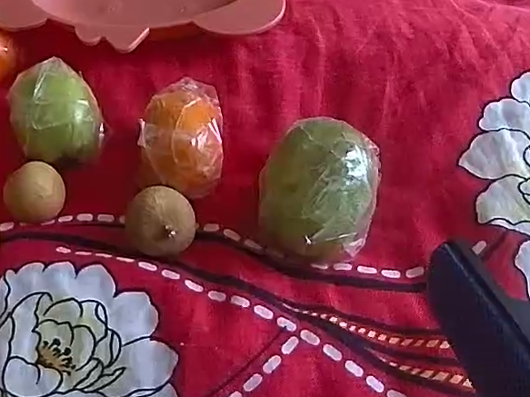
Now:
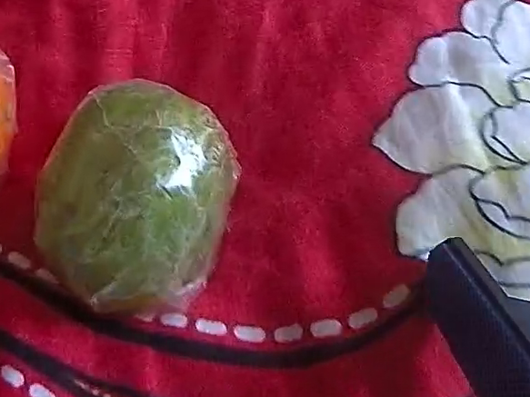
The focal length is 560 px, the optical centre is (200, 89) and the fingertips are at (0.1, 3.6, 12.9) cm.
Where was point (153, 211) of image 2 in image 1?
[347, 187]
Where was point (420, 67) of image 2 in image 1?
[485, 120]
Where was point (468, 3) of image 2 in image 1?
[515, 80]
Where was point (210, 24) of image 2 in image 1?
[351, 89]
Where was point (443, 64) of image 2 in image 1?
[499, 118]
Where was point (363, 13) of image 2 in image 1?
[449, 85]
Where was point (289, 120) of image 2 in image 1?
[405, 151]
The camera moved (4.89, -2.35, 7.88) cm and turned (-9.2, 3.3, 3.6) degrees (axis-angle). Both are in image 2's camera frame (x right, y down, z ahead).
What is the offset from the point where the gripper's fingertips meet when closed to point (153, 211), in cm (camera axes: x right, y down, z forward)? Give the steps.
Same point in image 1: (347, 187)
Lens distortion: small
With the camera's turn undone = (347, 187) rotated by (9.2, -3.3, -3.6) degrees = (314, 87)
Parallax in x = 314 - 153 = 161 px
Pixels from centre = 314 - 200 = 114 px
Depth = (focal length × move right - pixels from centre × move ahead) / parallax = (560 × 4.89 - 114 × 7.88) / 161 = (2738.4 - 898.32) / 161 = 1840.08 / 161 = 11.4 cm
Right of the camera = (x - centre x) × depth / focal length = (153 - 200) × 11.4 / 560 = -1.0 cm
Down from the camera = (y - centre y) × depth / focal length = (211 - 89) × 11.4 / 560 = 2.5 cm
Offset = (right, down, depth) - fingertips = (-1.0, 2.5, 11.4) - (0.1, 3.6, 12.9) = (-1.1, -1.1, -1.5) cm
Is that point where the fingertips would close? maybe
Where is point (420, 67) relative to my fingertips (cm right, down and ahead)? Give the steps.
Same point in image 1: (485, 120)
Lens distortion: large, but it has little effect on this depth
With the camera's turn undone = (485, 120) rotated by (9.2, -3.3, -3.6) degrees = (446, 14)
Parallax in y = 14 - 67 = -53 px
Pixels from centre = 14 - 89 = -75 px
Depth = (focal length × move down - pixels from centre × move ahead) / parallax = (560 × (-2.35) - (-75) × 7.88) / (-53) = (-1316 - (-591)) / (-53) = -725 / (-53) = 13.7 cm
Right of the camera ≈ 5.7 cm
Down from the camera ≈ -0.6 cm
Offset = (right, down, depth) - fingertips = (5.7, -0.6, 13.7) - (0.1, 3.6, 12.9) = (5.6, -4.2, 0.8) cm
Is that point where the fingertips would close? no
